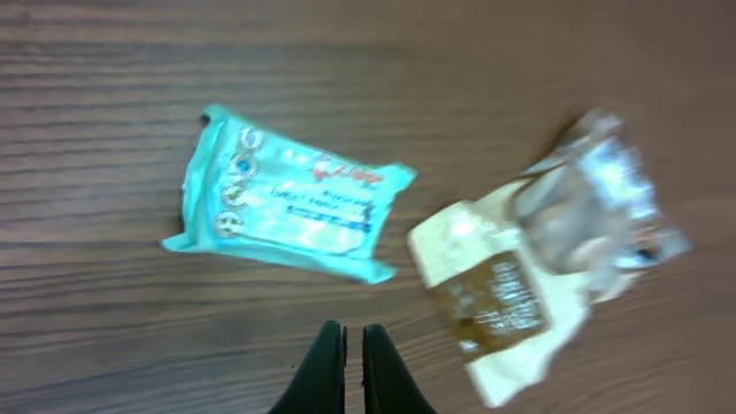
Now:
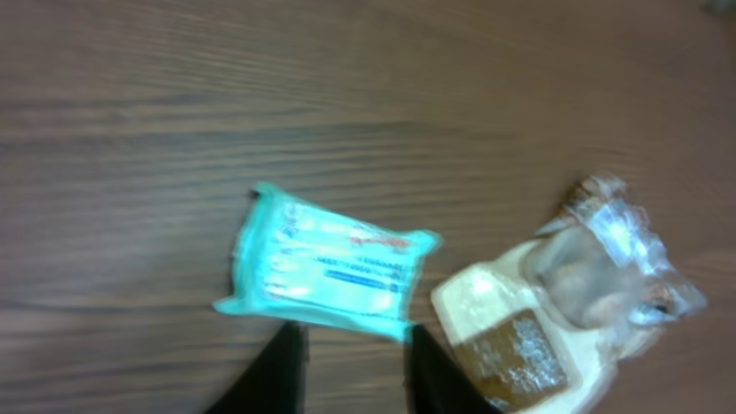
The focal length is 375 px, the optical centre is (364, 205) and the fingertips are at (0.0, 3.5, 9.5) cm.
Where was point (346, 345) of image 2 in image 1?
[310, 286]
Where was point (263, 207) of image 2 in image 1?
[215, 134]
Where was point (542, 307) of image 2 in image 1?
[523, 250]
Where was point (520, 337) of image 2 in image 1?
[498, 280]
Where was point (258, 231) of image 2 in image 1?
[209, 161]
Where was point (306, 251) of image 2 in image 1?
[265, 185]
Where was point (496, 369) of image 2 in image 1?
[470, 312]
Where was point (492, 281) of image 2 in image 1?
[473, 222]
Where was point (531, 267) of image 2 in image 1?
[516, 208]
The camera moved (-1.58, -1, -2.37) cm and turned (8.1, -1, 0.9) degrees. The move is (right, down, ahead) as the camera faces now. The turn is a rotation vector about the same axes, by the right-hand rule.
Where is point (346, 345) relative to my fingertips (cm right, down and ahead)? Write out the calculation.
In image 1: (310, 286)
Lens distortion: small
Corrected for the turn = (310, 286) rotated by (-8.1, 1, -0.9) degrees = (316, 344)
Disparity in x = 316 - 346 = -30 px
Pixels from centre = 316 - 364 = -48 px
Depth = (focal length × move right - pixels from centre × move ahead) / disparity = (375 × (-1.58) - (-48) × (-2.37)) / (-30) = (-592.5 - 113.76) / (-30) = -706.26 / (-30) = 23.5 cm
Right of the camera = (x - centre x) × depth / focal length = (346 - 364) × 23.5 / 375 = -1.1 cm
Down from the camera = (y - centre y) × depth / focal length = (345 - 205) × 23.5 / 375 = 8.8 cm
From the fingertips = (right, down, depth) - fingertips = (-1.1, 8.8, 23.5) - (0.0, 3.5, 9.5) = (-1.1, 5.3, 14.0) cm
If I closed now, would that point be between the fingertips? no
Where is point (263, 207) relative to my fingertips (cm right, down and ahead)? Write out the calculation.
In image 1: (215, 134)
Lens distortion: small
Corrected for the turn = (215, 134) rotated by (-8.1, 1, -0.9) degrees = (224, 190)
Disparity in x = 224 - 263 = -39 px
Pixels from centre = 224 - 364 = -140 px
Depth = (focal length × move right - pixels from centre × move ahead) / disparity = (375 × (-1.58) - (-140) × (-2.37)) / (-39) = (-592.5 - 331.8) / (-39) = -924.3 / (-39) = 23.7 cm
Right of the camera = (x - centre x) × depth / focal length = (263 - 364) × 23.7 / 375 = -6.4 cm
Down from the camera = (y - centre y) × depth / focal length = (207 - 205) × 23.7 / 375 = 0.1 cm
From the fingertips = (right, down, depth) - fingertips = (-6.4, 0.1, 23.7) - (0.0, 3.5, 9.5) = (-6.4, -3.4, 14.2) cm
If I closed now, would that point be between the fingertips? no
